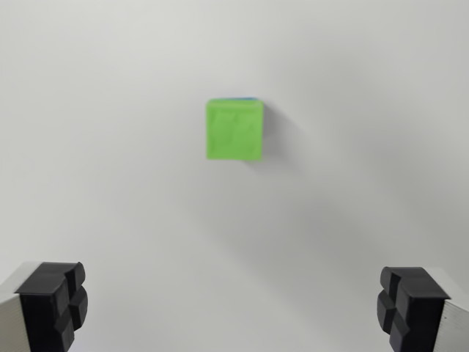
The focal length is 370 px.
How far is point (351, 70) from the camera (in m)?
0.442
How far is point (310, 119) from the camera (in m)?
0.458
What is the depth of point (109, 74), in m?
0.442
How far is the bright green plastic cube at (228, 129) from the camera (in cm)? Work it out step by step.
Actual size: about 5.3 cm
Edge pixels: (207, 129), (261, 129)
Size in the image = 261 - 207 = 54 px
Depth = focal length * actual size / size in the image = 370 * 5.3 / 54 = 36.3 cm
